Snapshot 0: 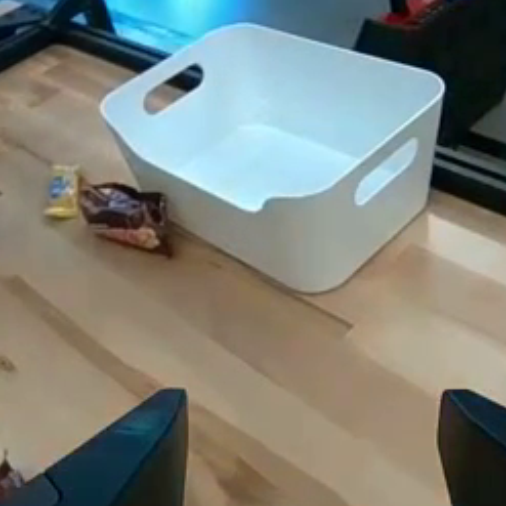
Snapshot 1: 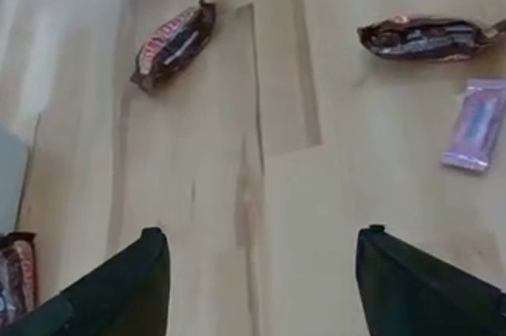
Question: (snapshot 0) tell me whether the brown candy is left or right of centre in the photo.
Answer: left

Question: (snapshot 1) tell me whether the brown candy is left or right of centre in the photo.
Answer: right

